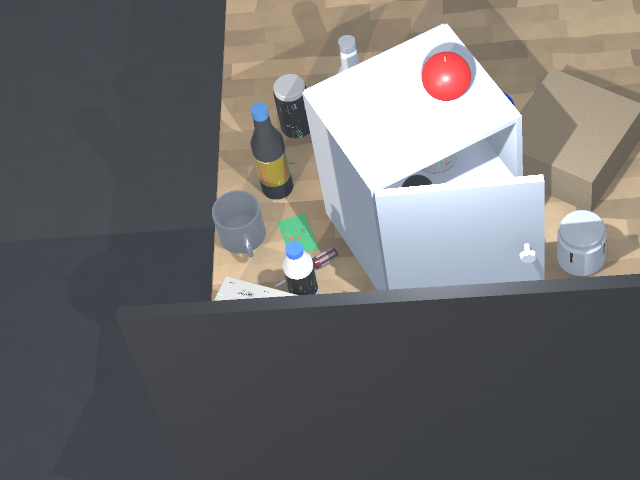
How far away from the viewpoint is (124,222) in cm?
364.5

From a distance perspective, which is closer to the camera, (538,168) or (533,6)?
(538,168)

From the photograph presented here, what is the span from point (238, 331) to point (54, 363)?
4.781 feet

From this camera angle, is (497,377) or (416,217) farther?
(416,217)

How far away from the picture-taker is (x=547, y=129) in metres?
2.752

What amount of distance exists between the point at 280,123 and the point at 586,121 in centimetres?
58.1

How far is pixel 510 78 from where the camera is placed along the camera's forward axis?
2952mm

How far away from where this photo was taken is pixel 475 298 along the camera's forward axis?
2.008 meters

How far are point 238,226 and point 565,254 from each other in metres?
0.607

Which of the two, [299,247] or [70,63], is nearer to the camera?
[299,247]

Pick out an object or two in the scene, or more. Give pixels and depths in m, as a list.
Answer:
- jar (291, 105): 2.843 m
- bottle (270, 155): 2.744 m

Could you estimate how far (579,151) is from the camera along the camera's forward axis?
8.910ft

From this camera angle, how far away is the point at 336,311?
203.5 centimetres

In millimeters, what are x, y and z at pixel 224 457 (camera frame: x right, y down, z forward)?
(-150, 341, 2391)

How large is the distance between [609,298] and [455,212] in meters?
0.478

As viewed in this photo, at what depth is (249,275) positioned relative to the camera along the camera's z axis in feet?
9.067

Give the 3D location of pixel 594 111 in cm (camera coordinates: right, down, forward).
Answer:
(49.8, -23.3, 276.3)

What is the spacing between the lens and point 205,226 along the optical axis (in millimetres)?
3609
